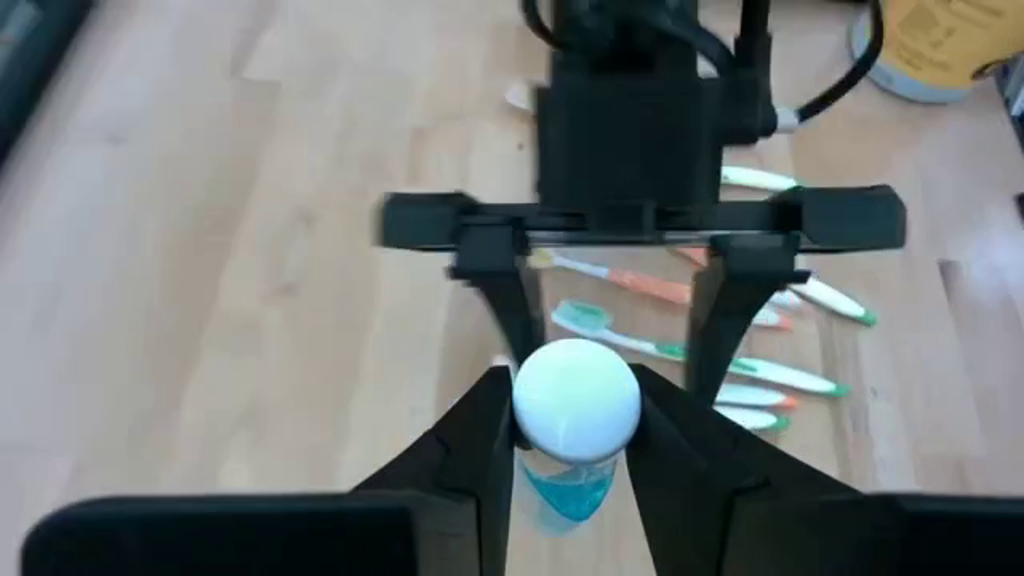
> teleop here, will the round white cap fit between the pads at 0.44 inches open?
no
> How far would I have to move to get from the green-and-white toothbrush at x=581, y=317 to the round white cap at x=573, y=389 in a straight line in inches?
8.8
> Who's closer to the camera, the round white cap or the yellow container?
round white cap
